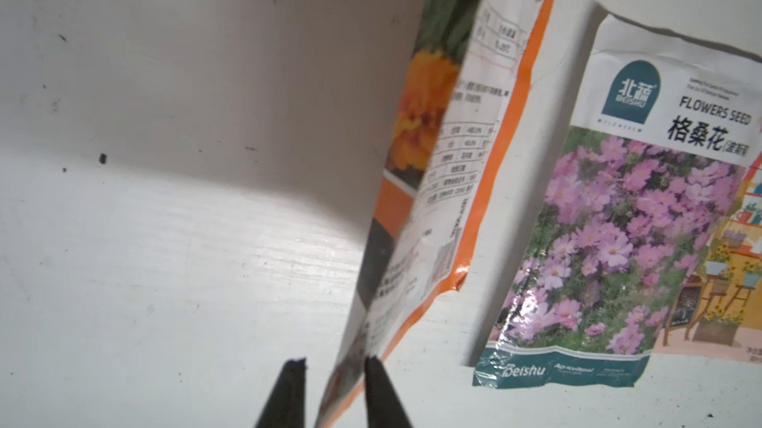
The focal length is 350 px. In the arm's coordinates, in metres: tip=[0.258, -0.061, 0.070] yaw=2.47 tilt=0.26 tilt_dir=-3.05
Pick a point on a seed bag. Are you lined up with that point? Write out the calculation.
Seed bag: pixel (674, 101)
Where the gripper would land: (308, 262)
Offset right in the picture ≈ 0.162 m
Offset up in the picture ≈ 0.062 m
Picture right, in the arm's axes = (cos(yaw), sin(yaw)) = (cos(2.47), sin(2.47)) = (-0.783, 0.622)
Picture up, in the arm's axes = (-sin(yaw), cos(yaw)) = (-0.622, -0.783)
Move = offset right × picture right + offset up × picture up = 0.162 × (-0.783, 0.622) + 0.062 × (-0.622, -0.783) = (-0.165, 0.052) m
Target = tip + move = (0.258, -0.061) + (-0.165, 0.052) = (0.093, -0.009) m
Distance to move = √((-0.165)² + 0.052²) = 0.173 m
Lined up (within 0.02 m)? 0.173 ≥ 0.02, so no
